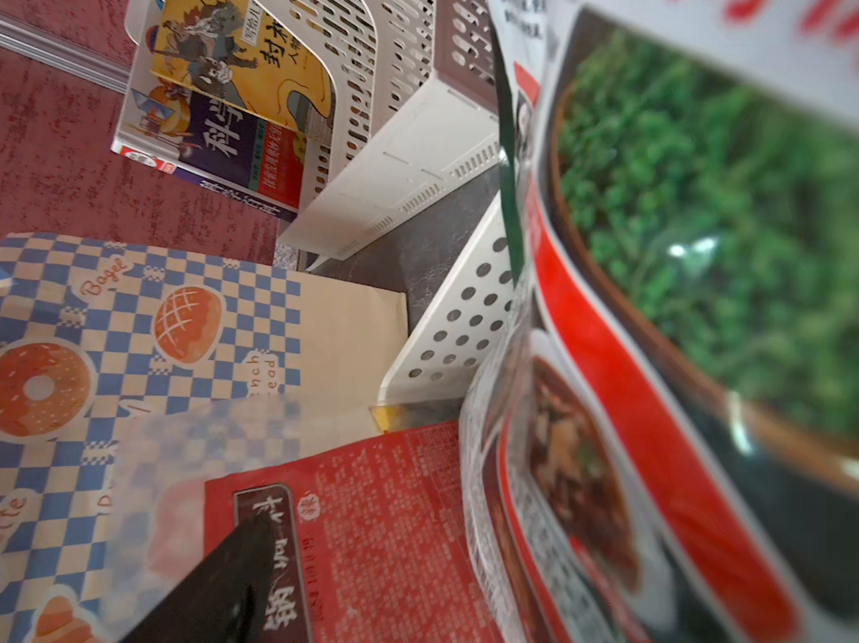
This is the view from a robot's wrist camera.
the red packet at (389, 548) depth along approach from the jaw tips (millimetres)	47
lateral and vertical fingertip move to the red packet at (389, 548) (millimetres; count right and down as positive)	[-17, +72]
